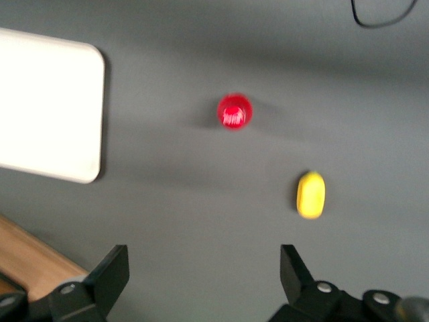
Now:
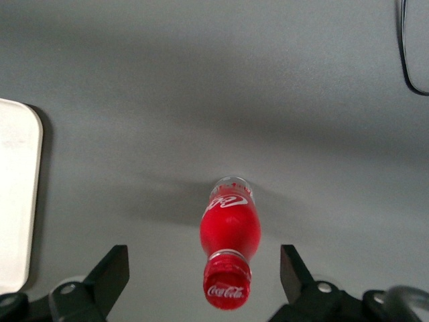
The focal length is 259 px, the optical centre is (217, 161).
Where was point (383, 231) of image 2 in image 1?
[339, 127]
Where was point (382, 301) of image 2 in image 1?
on the gripper
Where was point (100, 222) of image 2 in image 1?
[146, 129]
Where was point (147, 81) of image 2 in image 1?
[174, 26]
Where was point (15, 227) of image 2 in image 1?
[89, 135]
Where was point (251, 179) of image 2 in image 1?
[248, 93]
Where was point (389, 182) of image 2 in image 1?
[343, 92]
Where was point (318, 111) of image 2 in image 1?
[294, 42]
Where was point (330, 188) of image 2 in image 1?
[303, 97]
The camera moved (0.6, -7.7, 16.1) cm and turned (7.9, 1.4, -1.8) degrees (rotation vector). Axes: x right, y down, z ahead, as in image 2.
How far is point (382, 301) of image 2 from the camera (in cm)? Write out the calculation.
In image 1: it moves with the camera, so can't triangulate
Depth by eye ≈ 8.6 cm
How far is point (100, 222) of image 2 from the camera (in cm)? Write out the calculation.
In image 1: (146, 129)
Lens distortion: small
With the camera's turn undone = (146, 129) rotated by (-7.9, -1.4, 1.8) degrees = (140, 162)
Shift in y = 162 − 222 = -60 px
Pixels from centre = 162 − 161 = 1 px
Depth = (focal length × move down − pixels from centre × move ahead) / shift = (259 × (-7.7) − 1 × 16.1) / (-60) = (-1994.3 − 16.1) / (-60) = -2010.4 / (-60) = 33.5 cm
